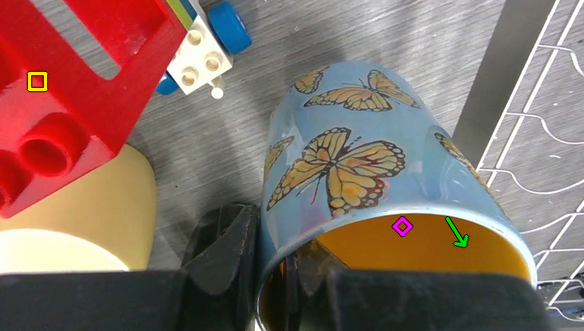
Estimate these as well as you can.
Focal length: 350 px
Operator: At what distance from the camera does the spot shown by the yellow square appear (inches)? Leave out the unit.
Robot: 2.2
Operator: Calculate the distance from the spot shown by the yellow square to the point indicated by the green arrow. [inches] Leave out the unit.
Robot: 5.5
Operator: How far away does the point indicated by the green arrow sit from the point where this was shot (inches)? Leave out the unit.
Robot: 5.2
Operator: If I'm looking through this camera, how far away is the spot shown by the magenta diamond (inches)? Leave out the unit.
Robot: 6.3
